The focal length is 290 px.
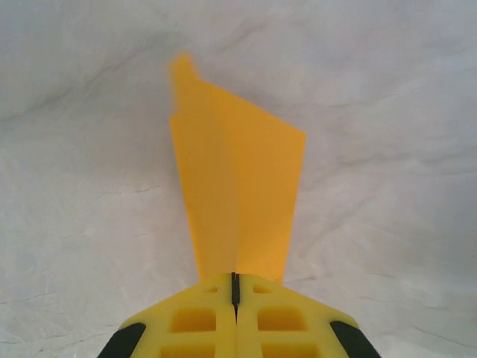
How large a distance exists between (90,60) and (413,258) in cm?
25.7

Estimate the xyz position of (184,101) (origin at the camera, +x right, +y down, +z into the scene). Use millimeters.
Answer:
(-32, -51, 190)

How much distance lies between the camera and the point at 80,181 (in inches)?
7.08

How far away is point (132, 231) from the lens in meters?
0.183

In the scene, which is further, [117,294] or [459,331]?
[459,331]

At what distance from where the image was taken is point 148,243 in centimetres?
18.4

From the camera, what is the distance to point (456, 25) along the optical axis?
0.720 feet

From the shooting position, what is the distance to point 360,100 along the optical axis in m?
0.207

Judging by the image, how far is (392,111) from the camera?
0.688ft

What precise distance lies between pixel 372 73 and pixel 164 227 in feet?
0.591

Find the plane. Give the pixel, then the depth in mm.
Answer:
(234, 194), 191 mm

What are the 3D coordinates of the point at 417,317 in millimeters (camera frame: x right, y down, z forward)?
(131, 98, 206)

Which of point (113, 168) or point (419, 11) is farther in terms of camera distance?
point (419, 11)

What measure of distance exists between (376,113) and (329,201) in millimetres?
72

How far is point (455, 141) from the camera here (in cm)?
21.5

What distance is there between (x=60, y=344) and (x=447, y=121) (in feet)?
0.993

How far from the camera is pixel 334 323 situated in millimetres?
61
